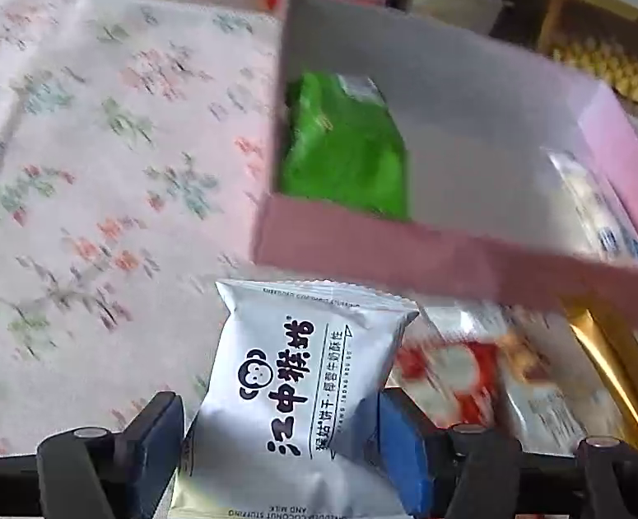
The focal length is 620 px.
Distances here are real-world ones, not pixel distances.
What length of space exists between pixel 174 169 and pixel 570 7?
1.334 meters

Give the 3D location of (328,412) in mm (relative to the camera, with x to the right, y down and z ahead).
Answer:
(2, 34, 134)

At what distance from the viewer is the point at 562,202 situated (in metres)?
0.367

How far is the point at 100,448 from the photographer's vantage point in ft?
0.314

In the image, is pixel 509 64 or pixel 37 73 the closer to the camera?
pixel 37 73

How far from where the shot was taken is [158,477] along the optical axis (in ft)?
0.345

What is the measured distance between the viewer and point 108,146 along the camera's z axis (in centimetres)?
29.9

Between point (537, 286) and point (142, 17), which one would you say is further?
point (142, 17)

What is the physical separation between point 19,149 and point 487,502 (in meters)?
0.284

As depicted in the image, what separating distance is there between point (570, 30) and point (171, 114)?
1211 millimetres

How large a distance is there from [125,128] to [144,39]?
0.089 m

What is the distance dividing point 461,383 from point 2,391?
17.4cm

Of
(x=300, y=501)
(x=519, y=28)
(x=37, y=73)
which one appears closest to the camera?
(x=300, y=501)

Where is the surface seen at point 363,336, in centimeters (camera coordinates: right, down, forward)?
(1.0, 1.8, 14.1)

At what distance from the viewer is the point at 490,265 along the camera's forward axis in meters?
0.275

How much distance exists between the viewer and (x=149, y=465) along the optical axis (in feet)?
0.330

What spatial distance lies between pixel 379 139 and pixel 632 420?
16.3 centimetres

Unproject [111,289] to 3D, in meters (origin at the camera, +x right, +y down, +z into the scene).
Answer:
(-0.087, 0.013, 0.248)

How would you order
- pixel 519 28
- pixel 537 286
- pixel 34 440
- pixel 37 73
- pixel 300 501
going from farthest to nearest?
pixel 519 28 → pixel 37 73 → pixel 537 286 → pixel 34 440 → pixel 300 501

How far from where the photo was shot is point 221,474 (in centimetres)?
12.8

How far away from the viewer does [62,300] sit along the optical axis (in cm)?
23.8

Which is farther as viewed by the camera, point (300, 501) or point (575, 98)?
point (575, 98)

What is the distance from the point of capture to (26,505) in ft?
0.274
